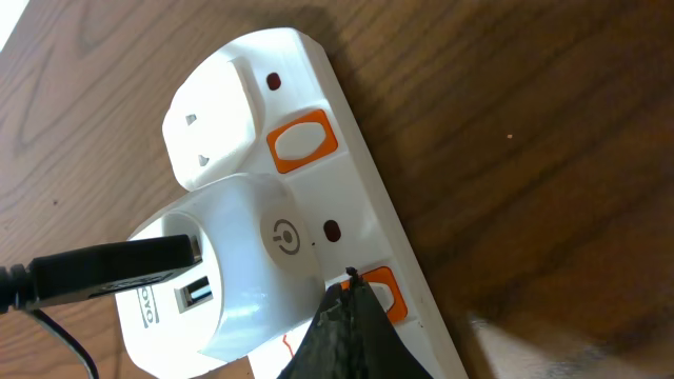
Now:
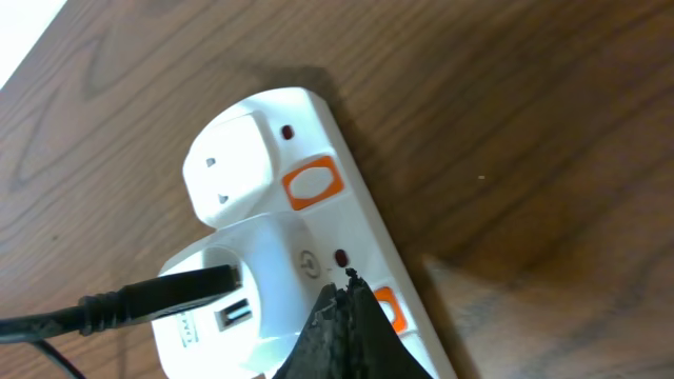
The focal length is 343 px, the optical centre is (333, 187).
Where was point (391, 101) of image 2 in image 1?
[401, 44]
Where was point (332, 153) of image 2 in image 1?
[325, 105]
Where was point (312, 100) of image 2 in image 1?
[303, 43]
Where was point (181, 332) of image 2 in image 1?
[142, 310]
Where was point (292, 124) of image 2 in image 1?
[279, 72]
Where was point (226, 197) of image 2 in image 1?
[208, 159]
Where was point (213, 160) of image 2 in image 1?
[194, 117]
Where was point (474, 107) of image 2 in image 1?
[505, 48]
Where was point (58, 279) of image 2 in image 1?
[60, 244]
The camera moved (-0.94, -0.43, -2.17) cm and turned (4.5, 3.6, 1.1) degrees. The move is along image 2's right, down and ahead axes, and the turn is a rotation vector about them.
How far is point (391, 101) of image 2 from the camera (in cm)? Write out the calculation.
In image 1: (401, 44)
Lens distortion: small
Without the rotation = (401, 44) rotated by (-4.5, -3.6, -1.1) degrees = (375, 75)
Shift in y = 75 - 101 = -26 px
Pixels from centre = 75 - 187 = -112 px
Depth = (focal length * move down - pixels from centre * move ahead) / shift = (343 * (-0.43) - (-112) * (-2.17)) / (-26) = (-147.49 - 243.04) / (-26) = -390.53 / (-26) = 15.0 cm
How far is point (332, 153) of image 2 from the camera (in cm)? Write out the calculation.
In image 1: (325, 105)
Lens distortion: small
Without the rotation = (325, 105) rotated by (-4.5, -3.6, -1.1) degrees = (302, 133)
Shift in x = 302 - 332 = -30 px
Pixels from centre = 302 - 333 = -31 px
Depth = (focal length * move right - pixels from centre * move ahead) / shift = (343 * (-0.94) - (-31) * (-2.17)) / (-30) = (-322.42 - 67.27) / (-30) = -389.69 / (-30) = 13.0 cm
